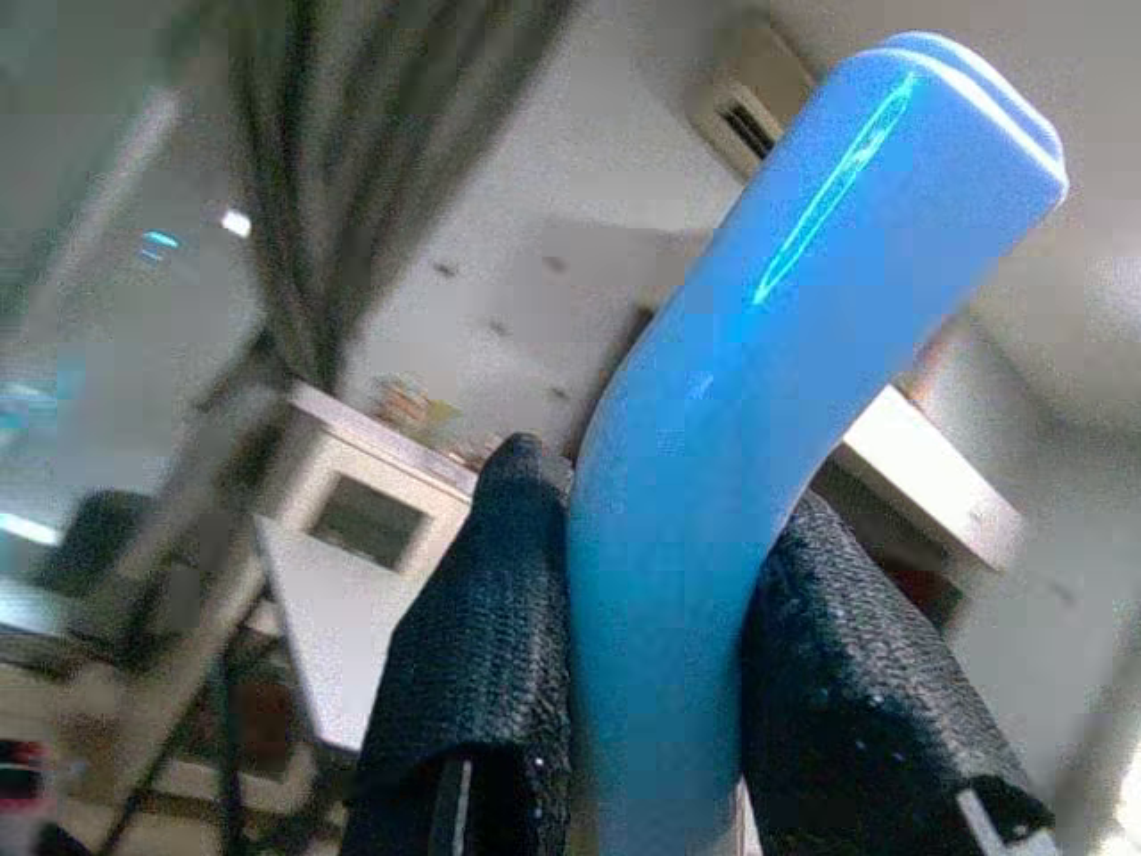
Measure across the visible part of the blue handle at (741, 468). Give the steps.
True size ≈ 7.6 cm
Endpoints: (587, 758), (964, 50)
Apparent size = √((964 − 587)² + (758 − 50)²) = 802 px
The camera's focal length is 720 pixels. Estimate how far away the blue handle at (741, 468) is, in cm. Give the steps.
Distance = focal length × true size / apparent size = 720 × 7.6 / 802 = 6.8 cm
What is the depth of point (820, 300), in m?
0.065
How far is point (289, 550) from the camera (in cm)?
91.4
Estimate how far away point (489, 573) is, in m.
0.065
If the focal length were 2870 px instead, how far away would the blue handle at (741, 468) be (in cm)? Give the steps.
Distance = focal length × true size / apparent size = 2870 × 7.6 / 802 = 27.2 cm
